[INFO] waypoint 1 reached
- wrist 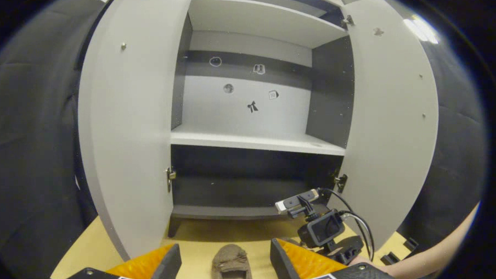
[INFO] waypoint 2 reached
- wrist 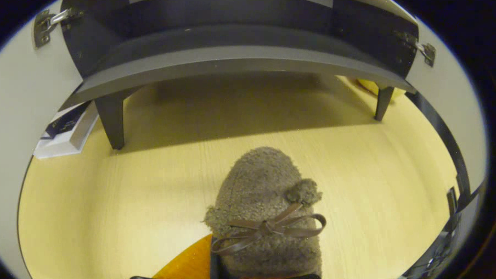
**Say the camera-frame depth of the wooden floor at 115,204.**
14.7 cm

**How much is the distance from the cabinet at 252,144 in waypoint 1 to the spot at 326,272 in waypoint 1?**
31.7 cm

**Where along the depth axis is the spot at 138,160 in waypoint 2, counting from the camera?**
19.1 cm

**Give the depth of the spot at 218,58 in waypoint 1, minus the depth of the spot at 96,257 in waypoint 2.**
47.9 cm

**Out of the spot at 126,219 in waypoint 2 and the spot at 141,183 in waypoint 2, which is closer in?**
the spot at 126,219 in waypoint 2

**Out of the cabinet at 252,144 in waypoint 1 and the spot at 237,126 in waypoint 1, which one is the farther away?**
the spot at 237,126 in waypoint 1

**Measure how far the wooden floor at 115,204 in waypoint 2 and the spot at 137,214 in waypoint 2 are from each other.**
3.4 cm

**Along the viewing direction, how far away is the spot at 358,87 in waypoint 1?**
40.8 cm

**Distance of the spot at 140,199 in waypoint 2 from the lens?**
15.9 cm

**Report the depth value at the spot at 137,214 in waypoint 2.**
14.7 cm

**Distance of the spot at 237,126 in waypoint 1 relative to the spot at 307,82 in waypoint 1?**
35.0 cm

